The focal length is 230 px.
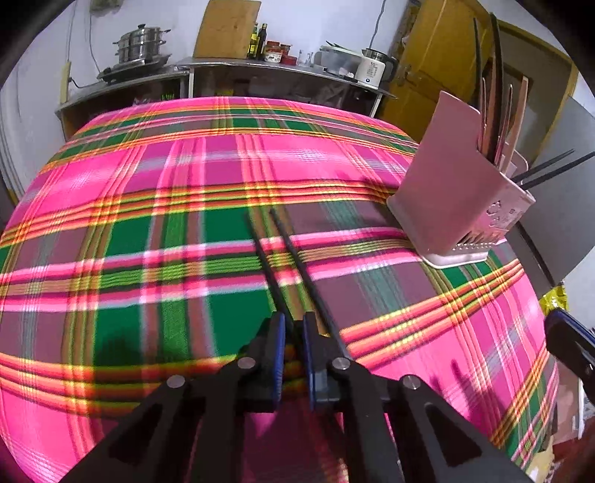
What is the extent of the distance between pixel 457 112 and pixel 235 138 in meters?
0.242

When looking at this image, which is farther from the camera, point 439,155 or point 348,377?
point 439,155

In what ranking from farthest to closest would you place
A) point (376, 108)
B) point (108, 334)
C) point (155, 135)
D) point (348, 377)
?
point (376, 108), point (155, 135), point (108, 334), point (348, 377)

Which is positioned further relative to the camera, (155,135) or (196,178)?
(155,135)

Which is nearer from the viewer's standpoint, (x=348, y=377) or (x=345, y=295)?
(x=348, y=377)

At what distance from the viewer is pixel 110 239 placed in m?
0.131

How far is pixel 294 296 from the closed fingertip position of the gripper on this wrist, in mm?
16

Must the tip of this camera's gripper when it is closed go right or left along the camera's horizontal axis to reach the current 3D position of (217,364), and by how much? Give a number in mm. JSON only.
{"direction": "left", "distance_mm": 41}

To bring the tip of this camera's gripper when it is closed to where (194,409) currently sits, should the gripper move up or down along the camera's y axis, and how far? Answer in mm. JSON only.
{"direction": "down", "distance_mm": 18}

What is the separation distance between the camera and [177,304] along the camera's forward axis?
0.120m

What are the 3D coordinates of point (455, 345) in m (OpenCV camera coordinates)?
(0.129, 0.069, 0.140)

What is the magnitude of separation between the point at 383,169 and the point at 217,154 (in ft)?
0.703

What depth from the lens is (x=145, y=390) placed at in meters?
0.086

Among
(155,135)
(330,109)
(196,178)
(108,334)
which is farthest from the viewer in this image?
(330,109)

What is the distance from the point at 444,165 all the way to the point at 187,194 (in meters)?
0.221

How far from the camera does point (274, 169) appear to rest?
21.6cm

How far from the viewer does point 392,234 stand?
19.7cm

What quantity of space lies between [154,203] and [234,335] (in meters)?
0.128

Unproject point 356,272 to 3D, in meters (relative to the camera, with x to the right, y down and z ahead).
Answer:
(0.045, 0.009, 0.162)

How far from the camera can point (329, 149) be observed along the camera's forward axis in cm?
27.3

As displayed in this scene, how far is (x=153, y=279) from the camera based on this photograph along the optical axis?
0.124 m

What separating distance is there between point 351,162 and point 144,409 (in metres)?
0.301

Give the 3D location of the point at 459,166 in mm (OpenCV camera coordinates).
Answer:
(132, -76, 138)

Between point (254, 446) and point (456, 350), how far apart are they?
0.524 ft

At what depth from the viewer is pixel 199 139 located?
231mm

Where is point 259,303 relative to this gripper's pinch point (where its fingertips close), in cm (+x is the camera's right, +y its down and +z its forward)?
(-2.1, -0.9, 0.3)

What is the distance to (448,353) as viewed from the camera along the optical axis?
0.135 metres
